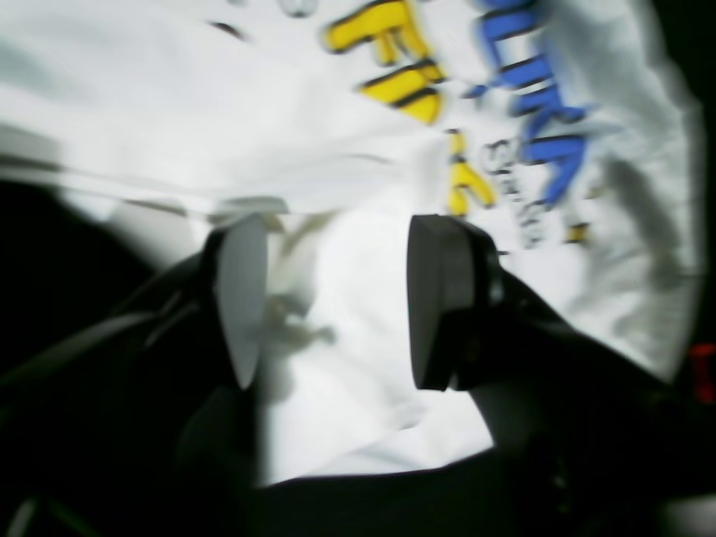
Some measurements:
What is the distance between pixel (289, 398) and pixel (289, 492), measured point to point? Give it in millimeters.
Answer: 41 mm
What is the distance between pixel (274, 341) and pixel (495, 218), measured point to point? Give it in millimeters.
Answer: 160 mm
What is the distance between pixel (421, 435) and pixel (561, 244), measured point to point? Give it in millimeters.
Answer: 168 mm
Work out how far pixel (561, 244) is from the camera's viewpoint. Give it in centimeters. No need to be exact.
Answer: 29 cm
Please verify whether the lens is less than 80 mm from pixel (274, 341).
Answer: nope
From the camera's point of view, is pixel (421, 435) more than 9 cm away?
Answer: yep
